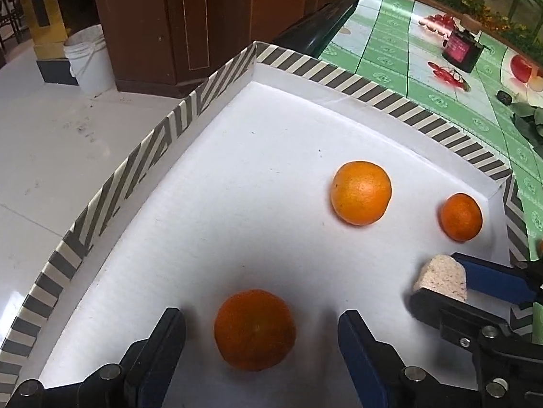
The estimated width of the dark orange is 3.1 cm.
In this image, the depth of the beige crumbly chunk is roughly 13.3 cm.
